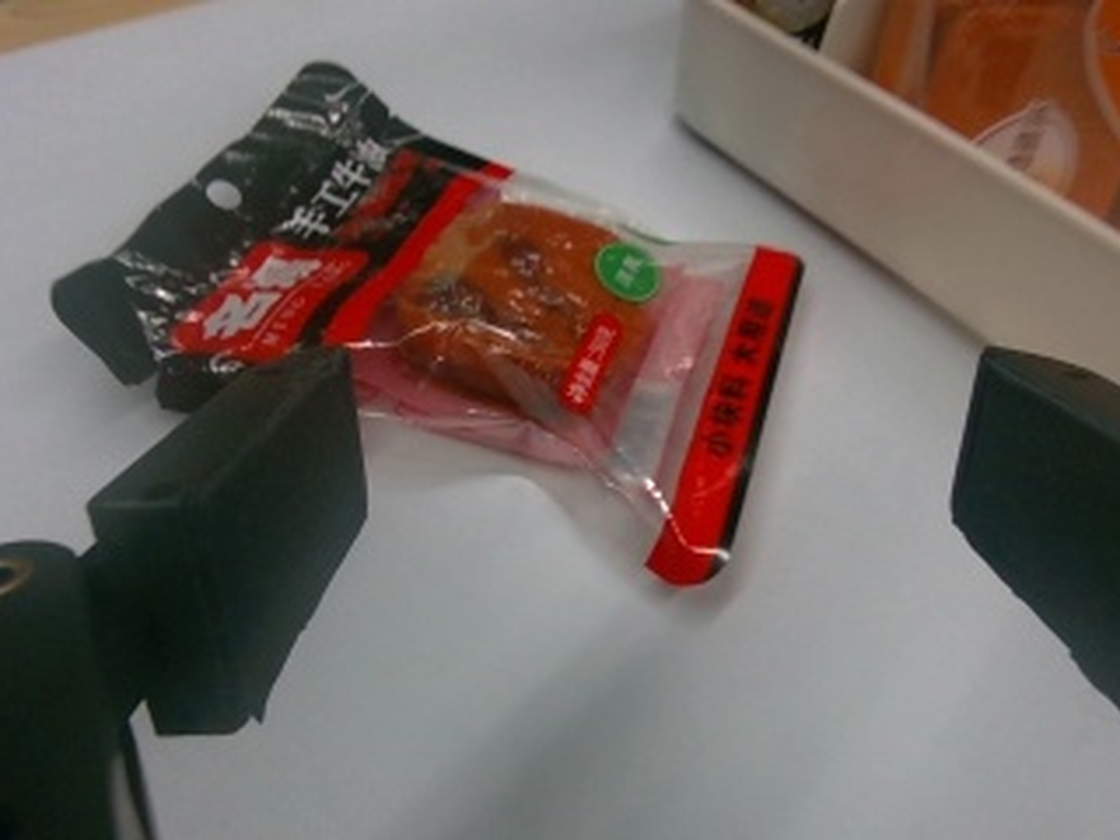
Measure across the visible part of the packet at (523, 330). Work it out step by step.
Physical span: about 15.1 cm
Edges: (163, 205), (761, 414)
Span in the image = sqrt((761 - 163)^2 + (414 - 205)^2) = 633 px
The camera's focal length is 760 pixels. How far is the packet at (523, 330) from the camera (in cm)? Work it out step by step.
Depth = focal length * physical span / span in the image = 760 * 15.1 / 633 = 18.1 cm
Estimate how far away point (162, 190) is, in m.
0.21
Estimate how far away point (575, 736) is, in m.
0.14
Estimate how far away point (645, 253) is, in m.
0.19
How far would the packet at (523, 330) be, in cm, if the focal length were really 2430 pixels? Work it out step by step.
Depth = focal length * physical span / span in the image = 2430 * 15.1 / 633 = 58.0 cm
